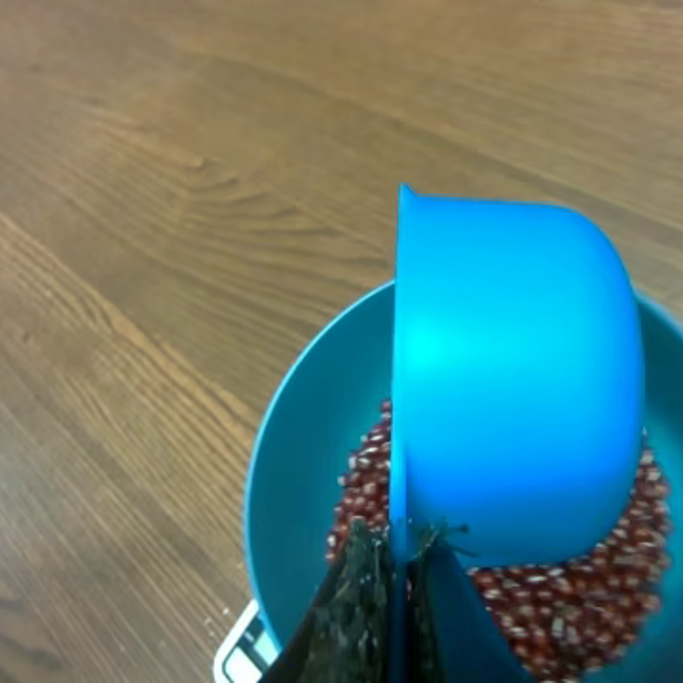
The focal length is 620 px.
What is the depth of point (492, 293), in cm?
10.8
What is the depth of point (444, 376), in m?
0.103
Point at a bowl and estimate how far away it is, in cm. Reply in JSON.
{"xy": [323, 410], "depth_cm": 25.2}
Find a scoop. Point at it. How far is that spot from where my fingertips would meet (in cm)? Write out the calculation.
Where the fingertips would meet: at (410, 564), depth ≈ 9.5 cm
Scoop: at (516, 332), depth ≈ 10.6 cm
Forward = object depth - fingertip depth = 10.6 - 9.5 = 1.1 cm
Right of the fingertips ≈ 1.8 cm
Down from the fingertips ≈ -3.6 cm
Total distance = √(forward² + right² + down²) = √(1.1² + 1.8² + (-3.6)²) = 4.2 cm
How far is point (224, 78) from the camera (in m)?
0.484
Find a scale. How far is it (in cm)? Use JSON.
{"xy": [247, 653], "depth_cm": 28.4}
